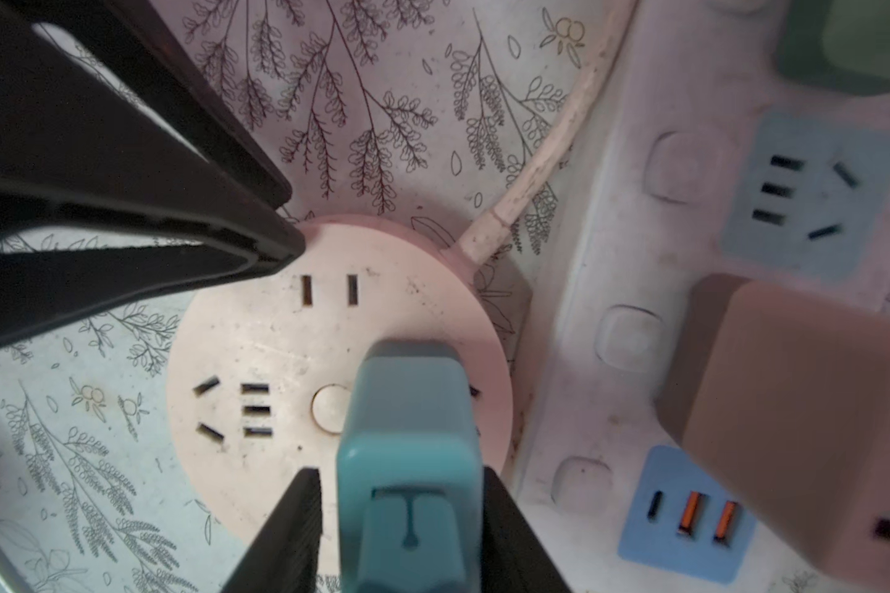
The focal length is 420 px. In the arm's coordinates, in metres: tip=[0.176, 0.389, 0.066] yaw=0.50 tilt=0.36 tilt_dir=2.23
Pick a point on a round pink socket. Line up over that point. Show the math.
Round pink socket: pixel (270, 346)
Going straight down, the gripper lands at: (388, 495)
Gap right in the picture ≈ -0.034 m
Gap up in the picture ≈ 0.025 m
Picture right, in the arm's axes = (cos(yaw), sin(yaw)) = (cos(0.50), sin(0.50)) = (0.878, 0.479)
Picture up, in the arm's axes = (-sin(yaw), cos(yaw)) = (-0.479, 0.878)
Move = gap right × picture right + gap up × picture up = -0.034 × (0.878, 0.479) + 0.025 × (-0.479, 0.878) = (-0.042, 0.006) m
Goal = tip + move = (0.176, 0.389) + (-0.042, 0.006) = (0.134, 0.395) m
Length of the move = √((-0.042)² + 0.006²) = 0.042 m
Lined up before moving (within 0.02 m)? 0.042 ≥ 0.02, so no
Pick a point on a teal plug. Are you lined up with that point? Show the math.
Teal plug: pixel (411, 441)
Going straight down, the gripper lands at: (388, 495)
Gap right in the picture ≈ 0.006 m
Gap up in the picture ≈ 0.023 m
Picture right, in the arm's axes = (cos(yaw), sin(yaw)) = (cos(0.50), sin(0.50)) = (0.878, 0.479)
Picture up, in the arm's axes = (-sin(yaw), cos(yaw)) = (-0.479, 0.878)
Move = gap right × picture right + gap up × picture up = 0.006 × (0.878, 0.479) + 0.023 × (-0.479, 0.878) = (-0.006, 0.023) m
Goal = tip + move = (0.176, 0.389) + (-0.006, 0.023) = (0.170, 0.412) m
Length of the move = √((-0.006)² + 0.023²) = 0.024 m
Lined up (within 0.02 m)? 0.024 ≥ 0.02, so no
